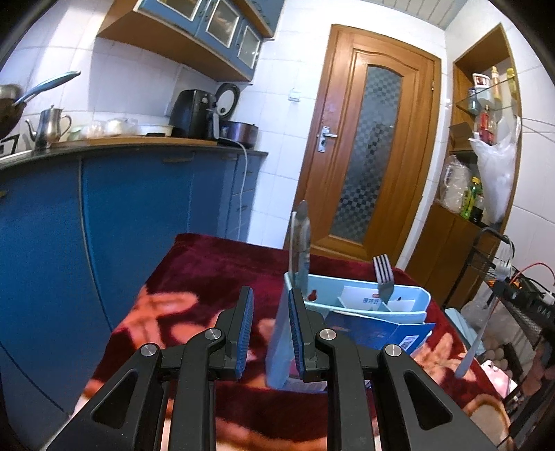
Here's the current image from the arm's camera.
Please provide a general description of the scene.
The photo shows a kitchen with blue cabinets, white tiled walls and a wooden door with a patterned panel. In the foreground, a container with utensils stands on a dark red patterned cloth, with dark gripper fingers at the lower edge. Open shelves holding bottles and other items are visible on the right.
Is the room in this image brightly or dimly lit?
The room is brightly lit.
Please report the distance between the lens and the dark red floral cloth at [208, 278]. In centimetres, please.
33.3 cm
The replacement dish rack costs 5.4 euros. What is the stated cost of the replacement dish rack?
5.4 euros
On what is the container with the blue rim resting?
It is resting on a dark red patterned cloth.
